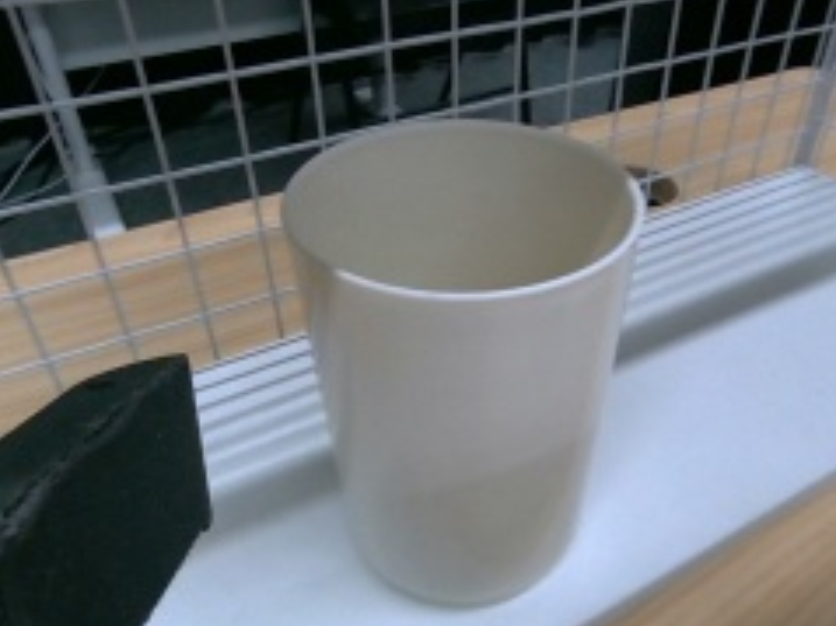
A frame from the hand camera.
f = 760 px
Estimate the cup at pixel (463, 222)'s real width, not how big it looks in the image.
6.0 cm
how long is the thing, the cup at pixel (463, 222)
11.7 cm
